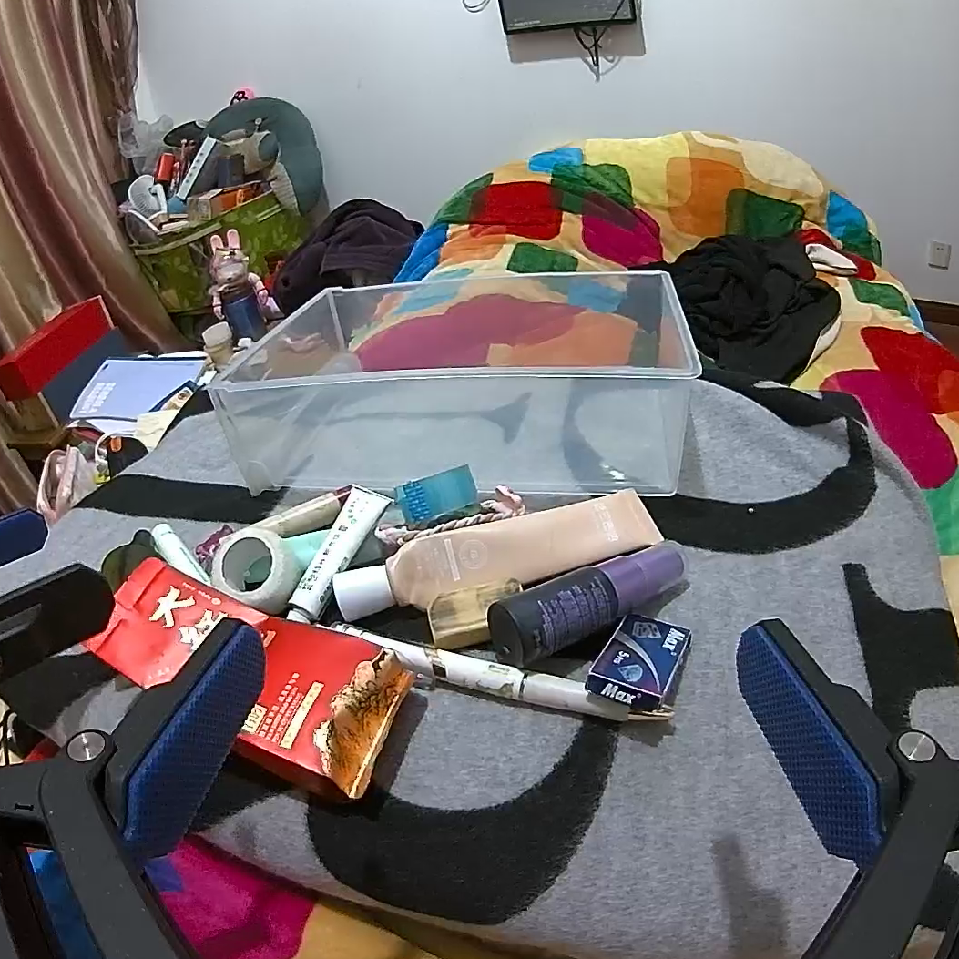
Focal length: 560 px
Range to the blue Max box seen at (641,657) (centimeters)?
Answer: 18.8 centimeters
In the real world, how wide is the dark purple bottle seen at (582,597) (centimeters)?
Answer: 2.5 centimeters
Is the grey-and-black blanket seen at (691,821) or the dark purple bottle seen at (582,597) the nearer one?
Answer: The grey-and-black blanket
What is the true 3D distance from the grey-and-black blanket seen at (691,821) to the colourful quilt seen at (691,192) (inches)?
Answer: 36.6 inches
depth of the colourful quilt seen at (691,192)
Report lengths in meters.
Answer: 0.824 meters
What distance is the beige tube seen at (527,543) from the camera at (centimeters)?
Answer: 24.4 centimeters
